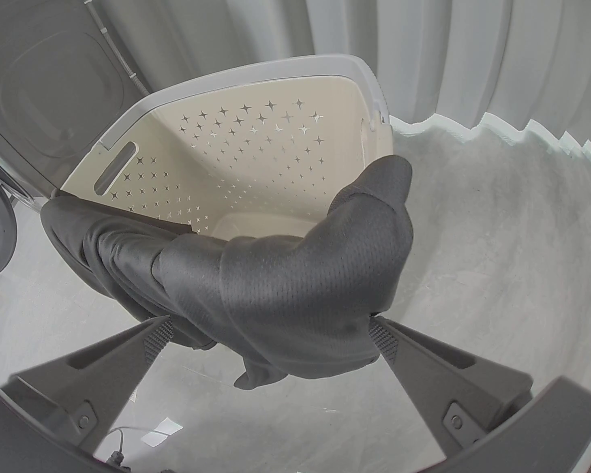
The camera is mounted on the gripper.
lens-to-garment near 281,284 distance: 8 cm
the point at 139,300 camera distance: 18 cm
distant one of the point at 110,221, the point at 225,153: The point at 225,153
the point at 343,174-the point at 112,249 closer to camera: The point at 112,249
the point at 73,161 observed depth: 28 cm
the point at 223,403 observed depth: 35 cm
Euclidean the garment near 281,284–the point at 223,403: 44 cm
the point at 73,161 to the point at 112,249 dist: 38 cm
